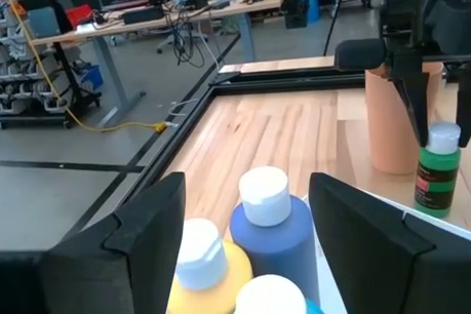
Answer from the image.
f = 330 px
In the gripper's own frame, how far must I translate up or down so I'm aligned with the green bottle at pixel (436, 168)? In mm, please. down by 82
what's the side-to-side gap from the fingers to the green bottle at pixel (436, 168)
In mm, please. right by 193
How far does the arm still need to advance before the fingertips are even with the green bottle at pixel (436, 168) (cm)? 18.3
